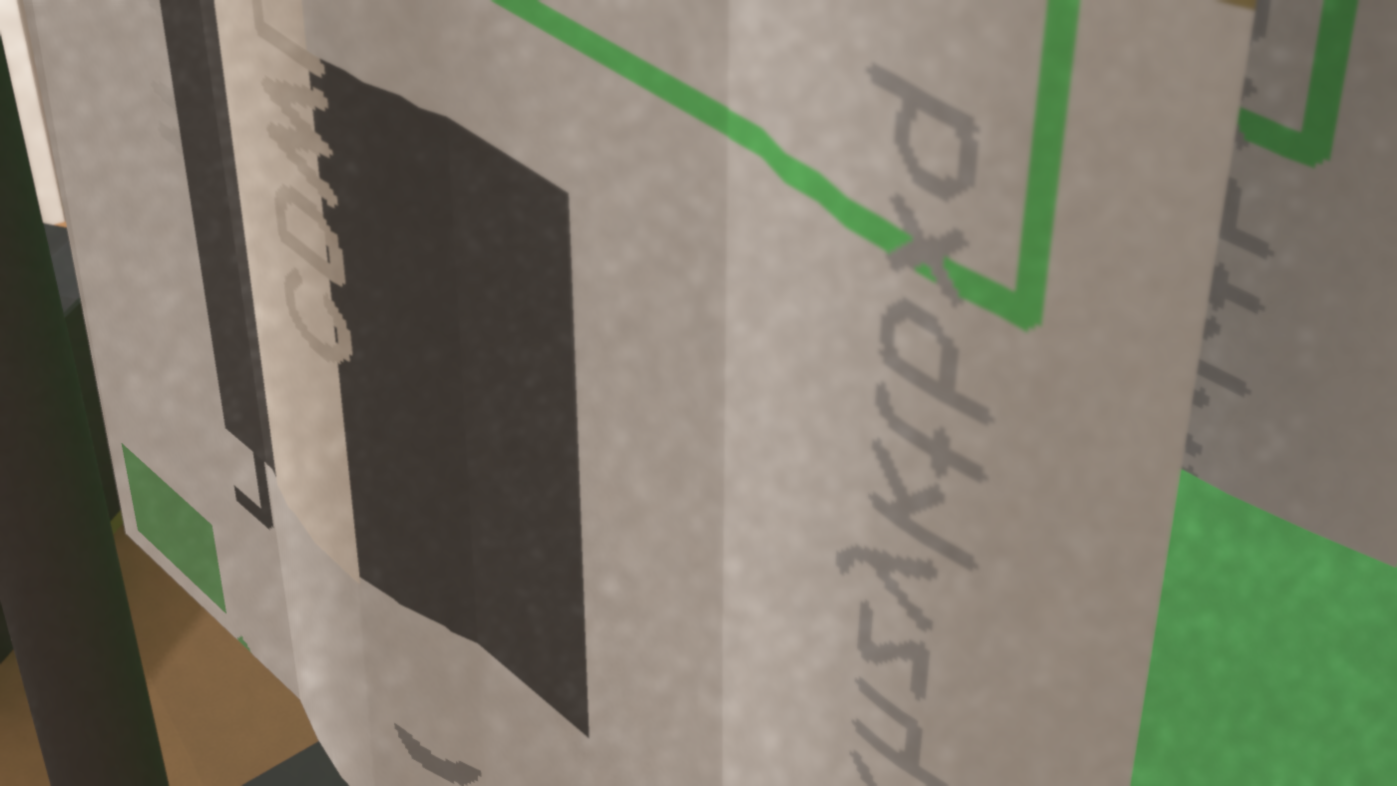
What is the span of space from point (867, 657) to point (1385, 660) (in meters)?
0.22

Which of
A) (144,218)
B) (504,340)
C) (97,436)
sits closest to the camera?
(504,340)

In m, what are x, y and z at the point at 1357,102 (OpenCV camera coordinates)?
(0.051, -0.022, 0.173)

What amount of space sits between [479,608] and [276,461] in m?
0.04

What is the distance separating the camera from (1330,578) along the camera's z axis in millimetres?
393

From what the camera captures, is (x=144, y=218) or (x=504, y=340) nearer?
(x=504, y=340)

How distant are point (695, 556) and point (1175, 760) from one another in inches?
10.30

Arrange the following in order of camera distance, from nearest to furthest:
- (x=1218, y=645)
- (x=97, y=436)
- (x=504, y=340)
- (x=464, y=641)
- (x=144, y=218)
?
(x=504, y=340) < (x=464, y=641) < (x=144, y=218) < (x=1218, y=645) < (x=97, y=436)

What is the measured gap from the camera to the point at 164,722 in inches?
22.34

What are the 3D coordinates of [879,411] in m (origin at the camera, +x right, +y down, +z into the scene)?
(0.014, 0.001, 0.178)

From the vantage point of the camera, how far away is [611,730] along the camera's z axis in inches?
9.57

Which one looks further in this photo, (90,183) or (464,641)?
(90,183)

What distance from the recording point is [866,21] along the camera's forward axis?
162mm

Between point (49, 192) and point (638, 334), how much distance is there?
1946 mm

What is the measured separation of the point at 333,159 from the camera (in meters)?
0.23

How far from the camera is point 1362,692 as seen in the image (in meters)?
0.40

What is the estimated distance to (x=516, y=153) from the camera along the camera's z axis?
0.691 feet

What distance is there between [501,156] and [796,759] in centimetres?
6.3

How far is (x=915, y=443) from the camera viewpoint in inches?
6.93

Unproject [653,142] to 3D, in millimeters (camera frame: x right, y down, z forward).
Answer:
(-4, -21, 193)

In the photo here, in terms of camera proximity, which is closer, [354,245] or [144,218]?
[354,245]

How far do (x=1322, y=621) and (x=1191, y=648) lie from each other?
38 mm

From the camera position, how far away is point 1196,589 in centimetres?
42.5
